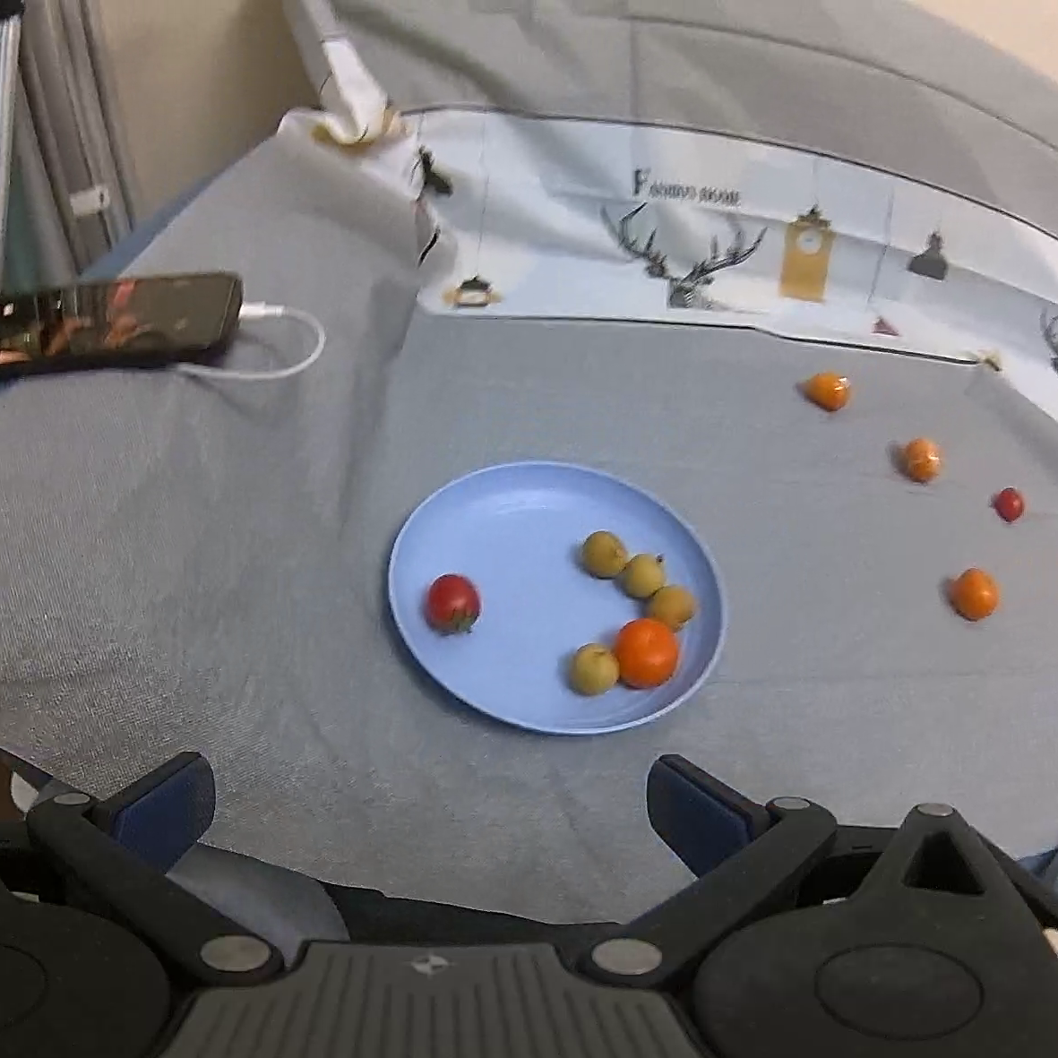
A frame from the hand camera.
Which is closer: the phone, the tomato near (451,604)?
the phone
Is the blue plate's width bigger than 10 cm? Answer yes or no.
yes
Find the distance between the orange near (645,649) and the camera. Measure in centimetres. Roughly is fine.
around 34 cm
Please report the distance between the lens and the blue plate. Measure in centimetres. Roughly is fine.
around 42 cm
